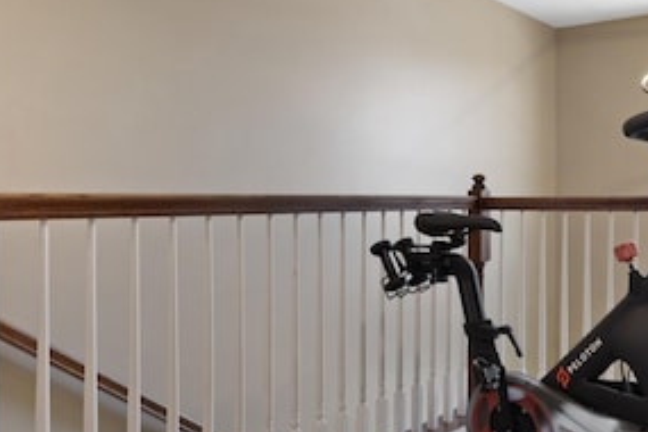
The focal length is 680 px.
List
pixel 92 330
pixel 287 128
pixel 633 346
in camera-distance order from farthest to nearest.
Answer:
pixel 287 128 > pixel 92 330 > pixel 633 346

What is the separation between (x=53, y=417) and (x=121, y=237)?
702 millimetres

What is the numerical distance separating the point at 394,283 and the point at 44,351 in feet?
2.78

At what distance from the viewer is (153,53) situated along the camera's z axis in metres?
3.02

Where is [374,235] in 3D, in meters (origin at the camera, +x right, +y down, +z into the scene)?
(0.29, 0.10, 3.61)

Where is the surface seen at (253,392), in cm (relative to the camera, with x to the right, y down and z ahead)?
(-30, 83, 335)

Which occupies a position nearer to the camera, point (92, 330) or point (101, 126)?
point (92, 330)

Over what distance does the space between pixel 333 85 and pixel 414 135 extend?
28.6 inches

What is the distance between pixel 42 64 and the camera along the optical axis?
108 inches

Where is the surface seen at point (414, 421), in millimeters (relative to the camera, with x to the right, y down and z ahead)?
(393, 858, 2812)

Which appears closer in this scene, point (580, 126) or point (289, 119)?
point (289, 119)

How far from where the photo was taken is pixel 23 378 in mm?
2731

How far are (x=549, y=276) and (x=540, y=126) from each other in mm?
1225

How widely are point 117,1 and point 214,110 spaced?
1.86 feet

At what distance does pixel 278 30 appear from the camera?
343 cm

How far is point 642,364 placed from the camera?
143 centimetres

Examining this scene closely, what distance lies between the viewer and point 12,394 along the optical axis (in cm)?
270

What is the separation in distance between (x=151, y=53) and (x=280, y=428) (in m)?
1.87

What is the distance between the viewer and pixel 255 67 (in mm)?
3341

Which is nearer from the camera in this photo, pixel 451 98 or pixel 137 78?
pixel 137 78

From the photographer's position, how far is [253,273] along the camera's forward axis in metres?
3.34

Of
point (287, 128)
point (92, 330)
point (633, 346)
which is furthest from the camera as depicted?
point (287, 128)

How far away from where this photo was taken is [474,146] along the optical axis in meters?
4.62
